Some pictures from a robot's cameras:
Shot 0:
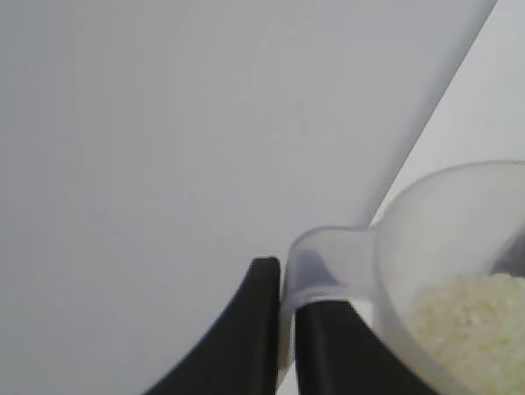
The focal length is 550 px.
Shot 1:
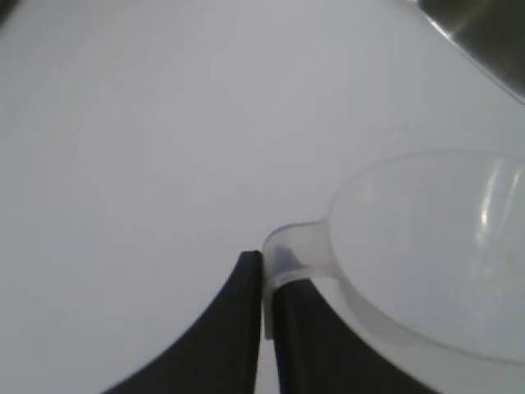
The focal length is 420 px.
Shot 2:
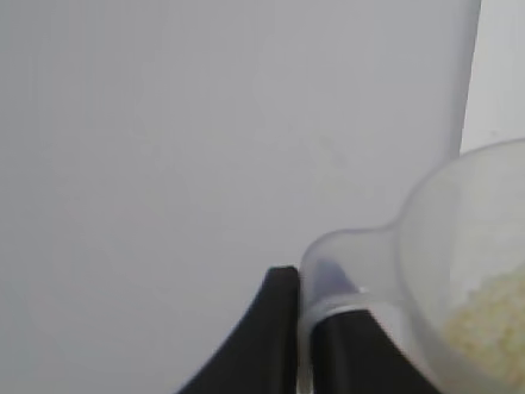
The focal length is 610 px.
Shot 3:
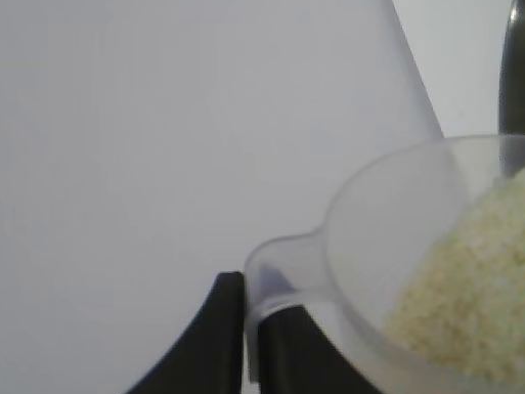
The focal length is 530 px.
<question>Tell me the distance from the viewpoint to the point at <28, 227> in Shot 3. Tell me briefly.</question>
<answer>I'd say 0.437 metres.</answer>
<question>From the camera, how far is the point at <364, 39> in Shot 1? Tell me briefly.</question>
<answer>Looks like 0.396 metres.</answer>
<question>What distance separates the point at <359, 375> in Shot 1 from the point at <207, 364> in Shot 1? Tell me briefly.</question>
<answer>My estimate is 0.024 metres.</answer>
